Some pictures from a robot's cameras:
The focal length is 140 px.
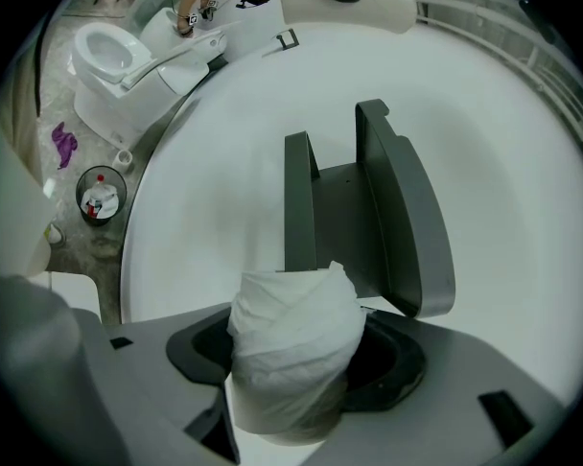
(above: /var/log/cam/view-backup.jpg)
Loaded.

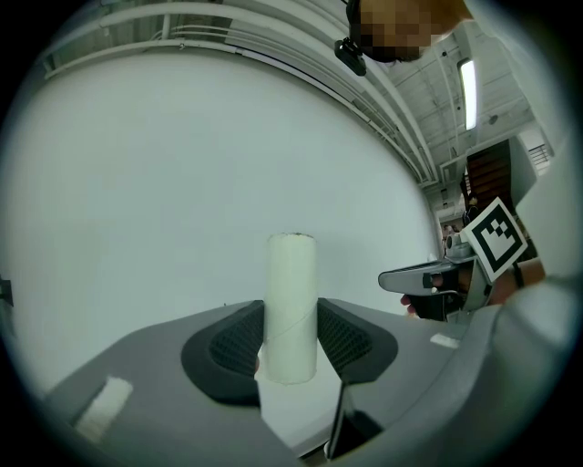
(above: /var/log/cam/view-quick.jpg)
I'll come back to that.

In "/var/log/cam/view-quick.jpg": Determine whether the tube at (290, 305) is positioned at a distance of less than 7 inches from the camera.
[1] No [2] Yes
[2]

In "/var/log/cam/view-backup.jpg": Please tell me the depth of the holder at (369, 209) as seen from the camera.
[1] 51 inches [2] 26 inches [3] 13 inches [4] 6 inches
[4]

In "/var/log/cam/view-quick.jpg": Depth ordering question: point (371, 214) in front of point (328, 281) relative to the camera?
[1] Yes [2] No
[2]

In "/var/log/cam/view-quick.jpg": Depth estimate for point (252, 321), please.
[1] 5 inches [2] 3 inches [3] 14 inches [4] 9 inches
[2]

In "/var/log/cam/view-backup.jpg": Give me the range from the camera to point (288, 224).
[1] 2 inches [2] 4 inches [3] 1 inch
[2]

